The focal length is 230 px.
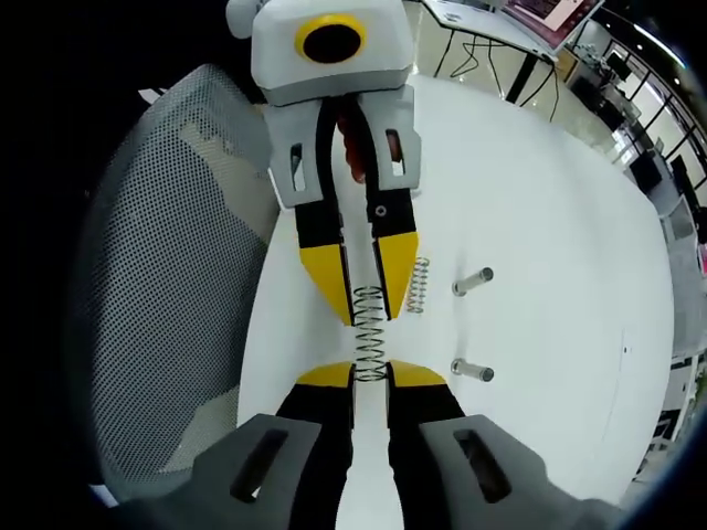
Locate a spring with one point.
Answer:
(367, 321)

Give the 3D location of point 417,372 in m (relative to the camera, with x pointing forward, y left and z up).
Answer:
(0.094, -0.024, -0.049)

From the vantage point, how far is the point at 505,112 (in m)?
0.326

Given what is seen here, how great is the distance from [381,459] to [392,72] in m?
0.292

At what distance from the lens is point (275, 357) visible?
199 mm

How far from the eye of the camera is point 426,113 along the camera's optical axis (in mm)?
305

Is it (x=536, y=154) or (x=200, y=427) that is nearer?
(x=200, y=427)

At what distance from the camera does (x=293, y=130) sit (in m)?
0.104

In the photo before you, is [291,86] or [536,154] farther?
[536,154]

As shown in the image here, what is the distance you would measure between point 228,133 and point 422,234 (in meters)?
0.229

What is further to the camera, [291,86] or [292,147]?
[292,147]

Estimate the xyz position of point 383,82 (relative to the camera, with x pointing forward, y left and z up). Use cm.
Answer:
(9.2, -1.1, 9.1)

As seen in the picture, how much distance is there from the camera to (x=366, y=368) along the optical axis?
0.127m

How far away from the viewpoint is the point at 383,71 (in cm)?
8.1

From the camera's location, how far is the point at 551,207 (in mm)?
258

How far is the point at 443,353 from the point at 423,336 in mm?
27

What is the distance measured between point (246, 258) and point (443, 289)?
21.2 centimetres

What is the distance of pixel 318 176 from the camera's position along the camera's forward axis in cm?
11.0
